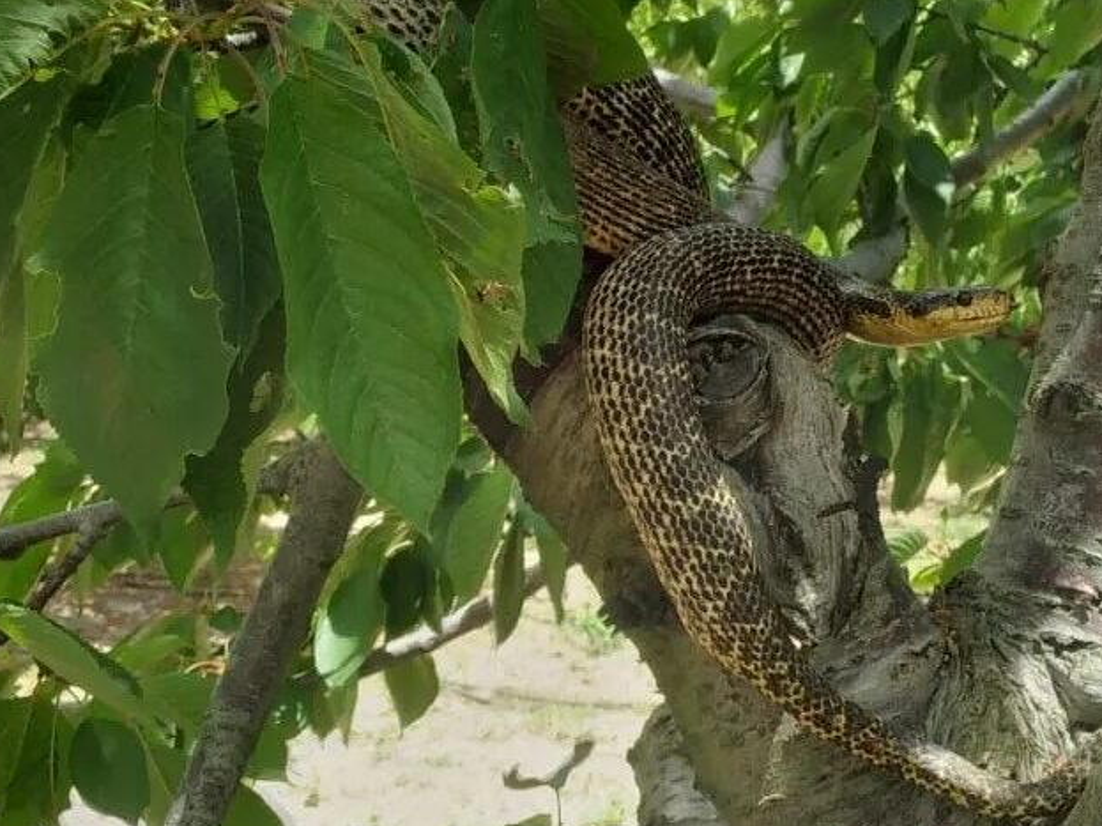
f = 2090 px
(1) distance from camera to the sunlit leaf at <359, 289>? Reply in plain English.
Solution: The camera is 22 inches from the sunlit leaf at <359, 289>.
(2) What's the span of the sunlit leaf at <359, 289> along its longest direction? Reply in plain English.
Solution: Estimated 5 inches.
